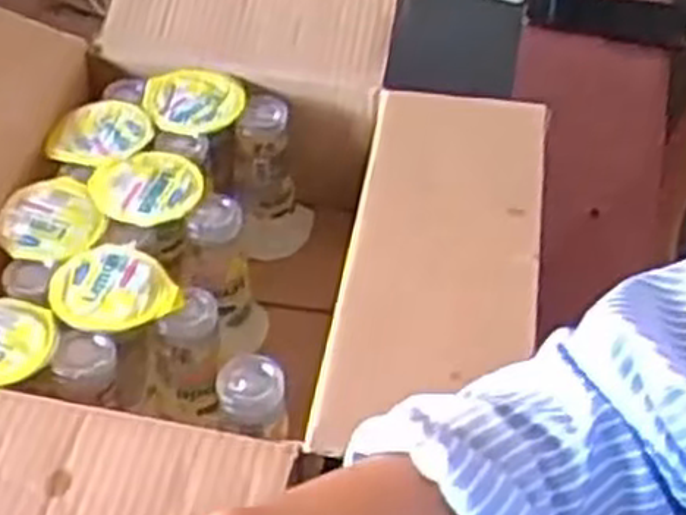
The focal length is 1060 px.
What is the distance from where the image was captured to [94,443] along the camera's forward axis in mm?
563

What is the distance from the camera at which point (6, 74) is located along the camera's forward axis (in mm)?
778

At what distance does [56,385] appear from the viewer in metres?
0.602

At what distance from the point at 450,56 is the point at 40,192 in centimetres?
65.8

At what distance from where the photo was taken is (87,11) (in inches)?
43.13

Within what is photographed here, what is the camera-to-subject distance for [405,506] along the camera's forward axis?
34.1cm

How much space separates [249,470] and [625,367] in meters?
0.247

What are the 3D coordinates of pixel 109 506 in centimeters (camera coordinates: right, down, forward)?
(-12.0, 12.8, 53.9)

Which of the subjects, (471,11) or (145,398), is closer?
(145,398)

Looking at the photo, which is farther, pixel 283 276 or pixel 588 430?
pixel 283 276

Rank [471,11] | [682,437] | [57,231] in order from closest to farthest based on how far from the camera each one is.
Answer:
[682,437] < [57,231] < [471,11]

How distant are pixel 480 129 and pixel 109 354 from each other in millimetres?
324

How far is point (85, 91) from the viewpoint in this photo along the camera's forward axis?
2.680 ft

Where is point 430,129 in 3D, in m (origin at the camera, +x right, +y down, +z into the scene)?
(0.063, -0.093, 0.776)

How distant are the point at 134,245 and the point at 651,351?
0.405 metres

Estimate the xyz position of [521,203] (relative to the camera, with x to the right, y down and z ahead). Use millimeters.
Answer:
(121, -37, 731)

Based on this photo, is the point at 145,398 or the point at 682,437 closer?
the point at 682,437

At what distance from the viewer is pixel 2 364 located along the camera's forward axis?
605 millimetres

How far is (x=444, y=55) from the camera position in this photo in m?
1.241

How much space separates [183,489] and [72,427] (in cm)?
7.3

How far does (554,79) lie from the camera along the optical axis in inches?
42.42

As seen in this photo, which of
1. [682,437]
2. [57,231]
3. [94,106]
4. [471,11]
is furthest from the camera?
[471,11]

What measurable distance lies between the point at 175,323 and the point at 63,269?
0.276 ft
